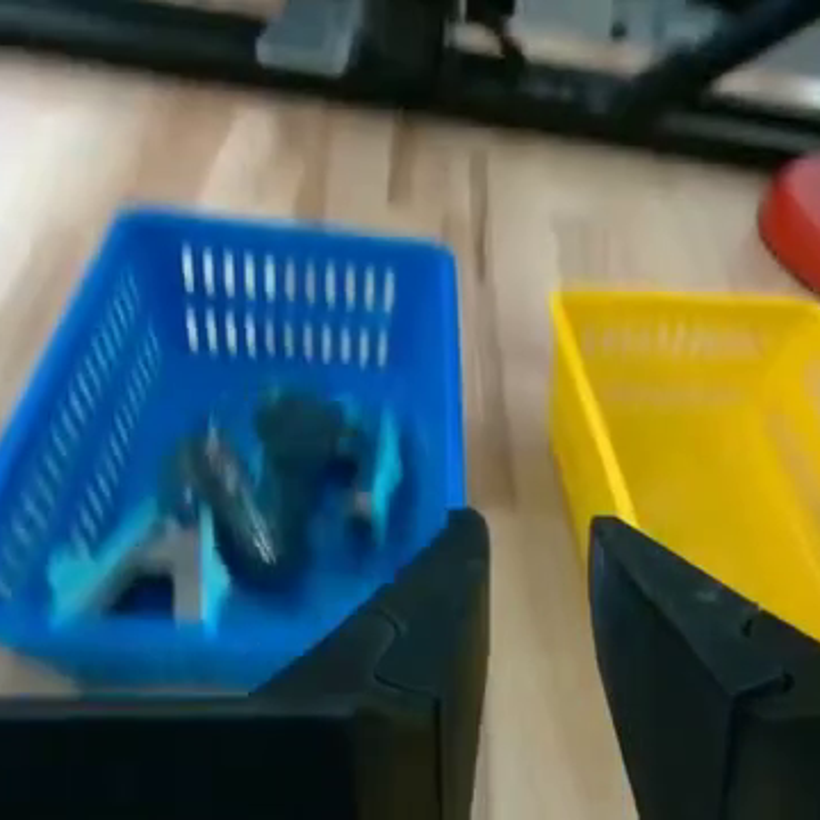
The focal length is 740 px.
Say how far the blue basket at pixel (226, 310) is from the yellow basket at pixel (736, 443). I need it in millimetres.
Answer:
206
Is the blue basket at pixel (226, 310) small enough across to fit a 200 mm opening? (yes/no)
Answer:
Yes
